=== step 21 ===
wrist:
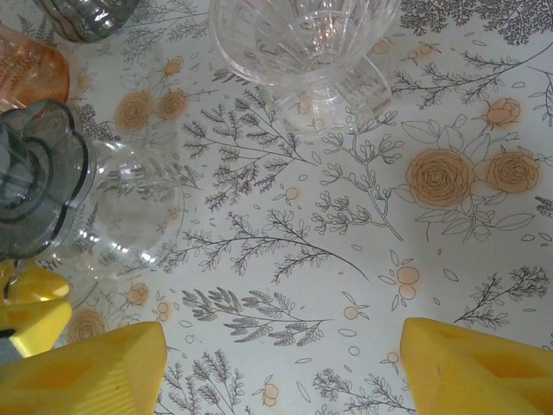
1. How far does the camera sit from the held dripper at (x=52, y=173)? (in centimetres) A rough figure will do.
16cm
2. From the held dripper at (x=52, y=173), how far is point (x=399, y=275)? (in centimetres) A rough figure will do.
20cm
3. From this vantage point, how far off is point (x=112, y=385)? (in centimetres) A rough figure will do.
7cm
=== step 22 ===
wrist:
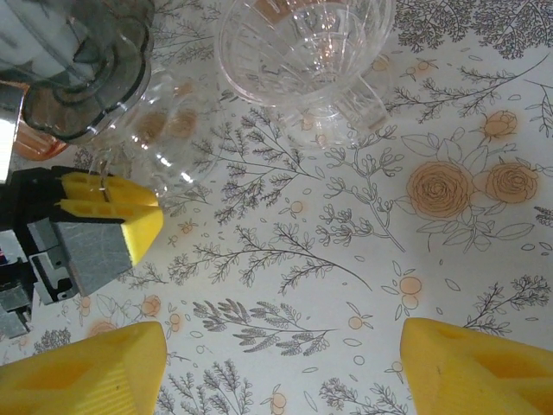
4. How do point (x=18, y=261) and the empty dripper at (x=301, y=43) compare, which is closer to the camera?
point (x=18, y=261)
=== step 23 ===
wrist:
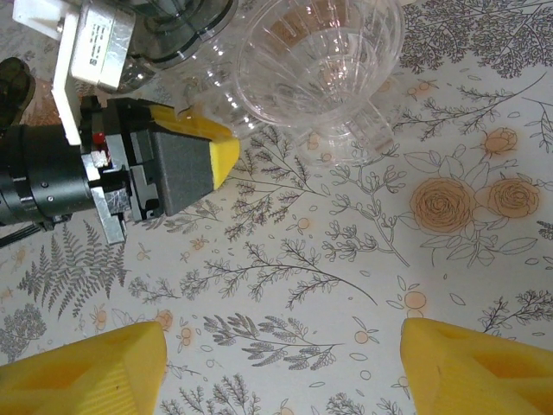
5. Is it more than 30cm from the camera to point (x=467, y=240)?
no
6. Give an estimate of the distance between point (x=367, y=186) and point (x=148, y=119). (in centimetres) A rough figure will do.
16cm
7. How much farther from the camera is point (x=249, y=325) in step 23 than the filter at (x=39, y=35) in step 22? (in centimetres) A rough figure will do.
8cm
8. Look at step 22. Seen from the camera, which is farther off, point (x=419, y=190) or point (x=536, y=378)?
point (x=419, y=190)
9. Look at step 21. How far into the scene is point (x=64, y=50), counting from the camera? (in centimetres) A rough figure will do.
35cm
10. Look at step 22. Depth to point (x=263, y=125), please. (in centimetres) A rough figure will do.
28cm
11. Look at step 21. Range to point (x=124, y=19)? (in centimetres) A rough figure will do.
31cm
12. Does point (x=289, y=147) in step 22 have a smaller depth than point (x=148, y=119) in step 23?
no
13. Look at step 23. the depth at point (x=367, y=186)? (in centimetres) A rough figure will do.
25cm
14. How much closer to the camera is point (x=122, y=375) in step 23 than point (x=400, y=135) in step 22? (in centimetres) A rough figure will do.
17cm
